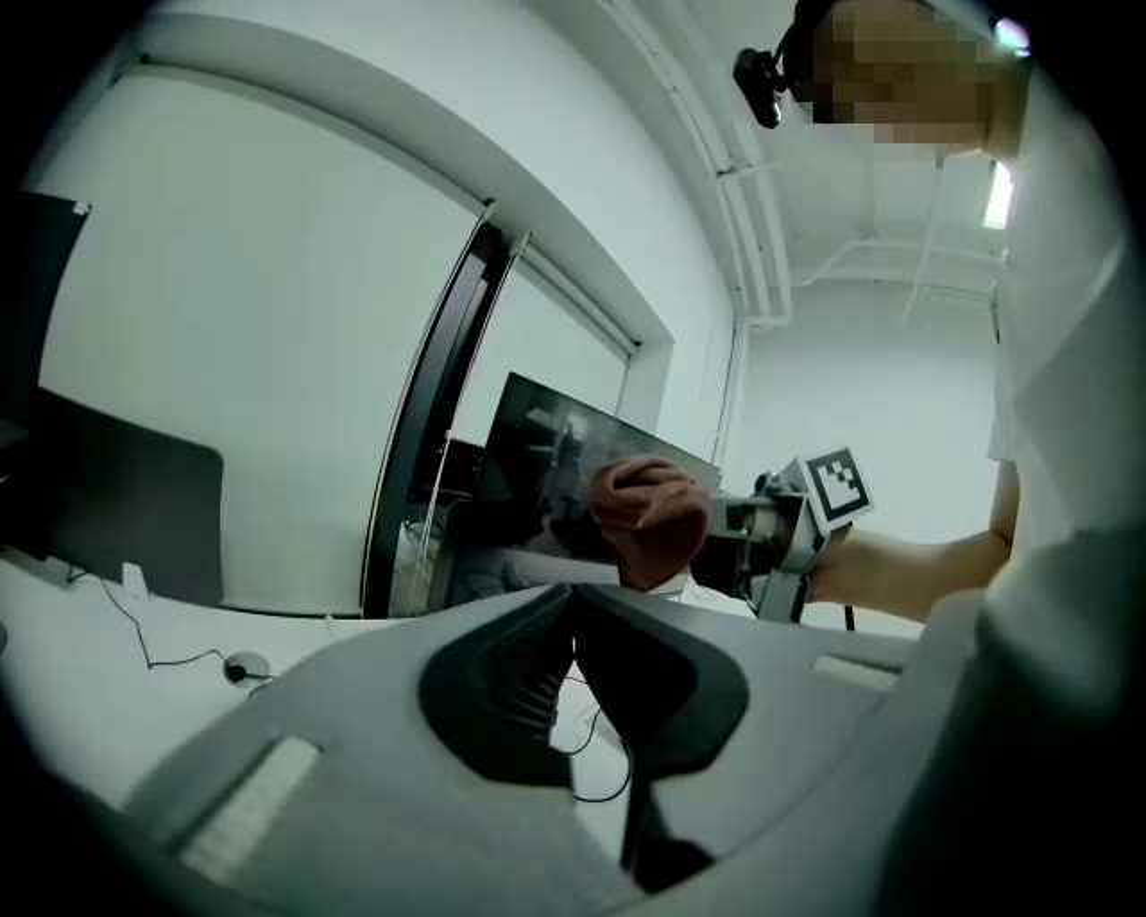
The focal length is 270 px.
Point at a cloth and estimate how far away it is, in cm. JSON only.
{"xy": [650, 511], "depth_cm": 20.8}
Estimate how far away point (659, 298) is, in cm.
98.4
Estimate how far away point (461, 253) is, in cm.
56.6
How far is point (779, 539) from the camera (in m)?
0.18
